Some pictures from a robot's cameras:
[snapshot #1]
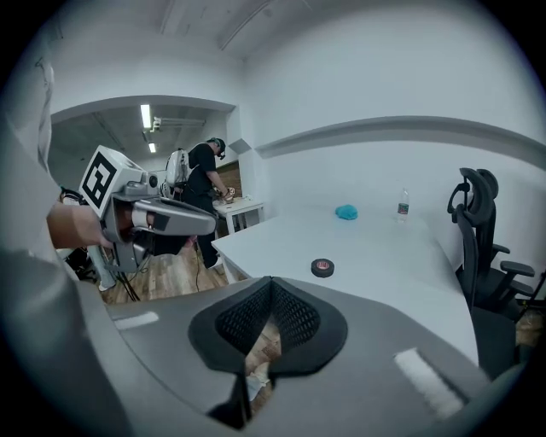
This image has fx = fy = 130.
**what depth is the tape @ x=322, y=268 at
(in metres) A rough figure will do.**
About 0.4m

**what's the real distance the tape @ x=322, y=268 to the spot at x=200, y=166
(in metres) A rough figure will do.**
About 1.5m

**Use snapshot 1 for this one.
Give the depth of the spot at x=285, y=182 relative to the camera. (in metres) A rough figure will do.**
About 1.6m

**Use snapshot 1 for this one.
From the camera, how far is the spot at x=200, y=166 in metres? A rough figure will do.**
About 1.3m

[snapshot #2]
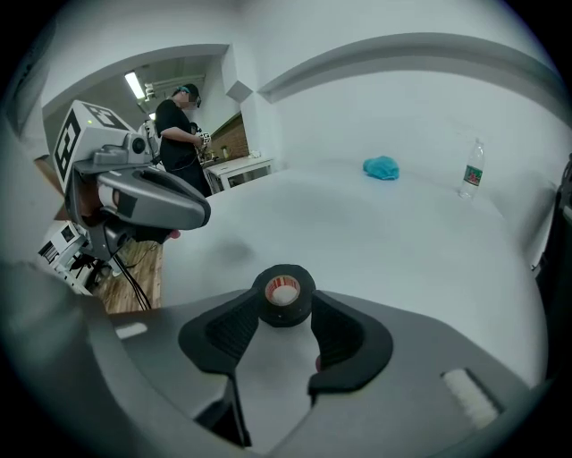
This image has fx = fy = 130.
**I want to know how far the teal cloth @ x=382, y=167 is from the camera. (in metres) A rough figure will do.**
About 0.4m

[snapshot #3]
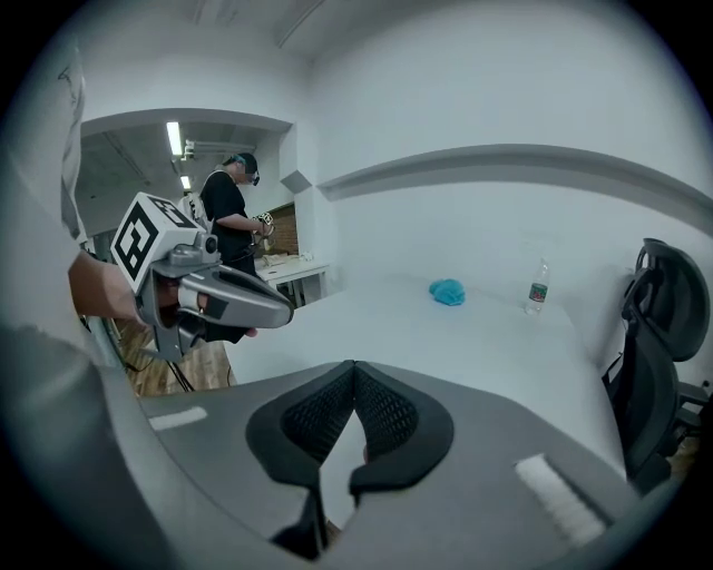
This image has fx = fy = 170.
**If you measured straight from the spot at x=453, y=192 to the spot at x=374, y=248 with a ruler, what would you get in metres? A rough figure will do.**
About 0.7m

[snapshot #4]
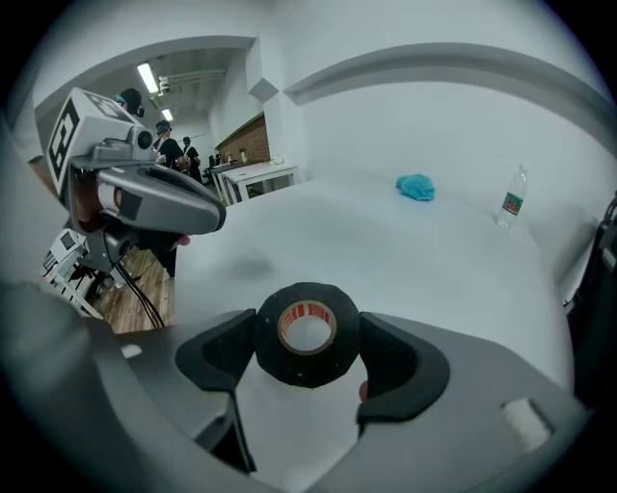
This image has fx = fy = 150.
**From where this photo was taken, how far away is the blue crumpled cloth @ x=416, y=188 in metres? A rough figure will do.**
About 0.4m

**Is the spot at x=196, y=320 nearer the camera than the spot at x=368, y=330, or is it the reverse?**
The spot at x=368, y=330

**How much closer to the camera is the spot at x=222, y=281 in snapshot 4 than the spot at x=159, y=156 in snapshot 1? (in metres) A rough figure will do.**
3.8m

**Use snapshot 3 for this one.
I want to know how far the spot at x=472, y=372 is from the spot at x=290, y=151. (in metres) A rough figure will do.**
About 2.0m

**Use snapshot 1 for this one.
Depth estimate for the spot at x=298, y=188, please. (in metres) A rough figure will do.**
About 1.5m

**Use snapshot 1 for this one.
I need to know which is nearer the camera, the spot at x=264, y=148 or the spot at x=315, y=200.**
The spot at x=315, y=200

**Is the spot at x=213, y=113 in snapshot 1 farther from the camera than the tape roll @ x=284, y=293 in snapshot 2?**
Yes

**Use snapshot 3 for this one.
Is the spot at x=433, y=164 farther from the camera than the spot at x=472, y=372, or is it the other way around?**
The spot at x=433, y=164

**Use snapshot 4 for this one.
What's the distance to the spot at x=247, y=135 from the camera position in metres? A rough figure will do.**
About 2.2m

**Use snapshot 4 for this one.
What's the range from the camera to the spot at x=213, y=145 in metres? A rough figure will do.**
About 4.3m

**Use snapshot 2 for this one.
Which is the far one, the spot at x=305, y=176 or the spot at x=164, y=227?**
The spot at x=305, y=176

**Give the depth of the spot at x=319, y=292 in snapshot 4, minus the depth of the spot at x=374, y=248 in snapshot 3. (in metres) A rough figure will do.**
-1.2m

